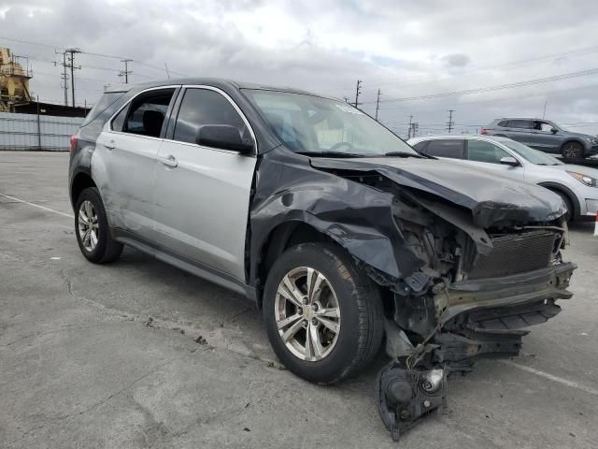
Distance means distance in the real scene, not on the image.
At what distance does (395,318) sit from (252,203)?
4.07 ft

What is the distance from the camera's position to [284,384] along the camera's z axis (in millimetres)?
3051

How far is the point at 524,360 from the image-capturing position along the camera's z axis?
3598 mm

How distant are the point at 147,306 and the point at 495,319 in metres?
2.84

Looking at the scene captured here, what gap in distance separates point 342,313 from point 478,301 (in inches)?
29.7

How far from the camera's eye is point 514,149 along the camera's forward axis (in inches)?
364

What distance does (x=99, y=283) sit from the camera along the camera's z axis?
4828mm

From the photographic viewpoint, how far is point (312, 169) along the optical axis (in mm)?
3088

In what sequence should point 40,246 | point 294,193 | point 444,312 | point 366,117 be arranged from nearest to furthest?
1. point 444,312
2. point 294,193
3. point 366,117
4. point 40,246

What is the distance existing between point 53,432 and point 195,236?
1.68 meters

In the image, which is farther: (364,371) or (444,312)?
(364,371)

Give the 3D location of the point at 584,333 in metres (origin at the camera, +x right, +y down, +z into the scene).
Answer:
(2.39, 0.91, 4.15)

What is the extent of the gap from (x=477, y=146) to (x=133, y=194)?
7.07 metres

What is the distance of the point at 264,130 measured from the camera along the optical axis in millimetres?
3469

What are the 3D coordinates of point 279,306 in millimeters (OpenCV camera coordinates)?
(-123, 524, 3178)

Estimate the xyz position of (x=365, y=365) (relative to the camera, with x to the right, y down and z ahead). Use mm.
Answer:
(382, 804, 2834)

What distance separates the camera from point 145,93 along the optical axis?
4.71 meters

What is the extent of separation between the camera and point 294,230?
3.21 metres

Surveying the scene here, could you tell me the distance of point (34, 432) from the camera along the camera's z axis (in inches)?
98.2

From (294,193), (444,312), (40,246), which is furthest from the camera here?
(40,246)

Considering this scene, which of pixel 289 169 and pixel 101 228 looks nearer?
pixel 289 169

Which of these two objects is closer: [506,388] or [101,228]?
[506,388]

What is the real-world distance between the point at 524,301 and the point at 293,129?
1933 mm
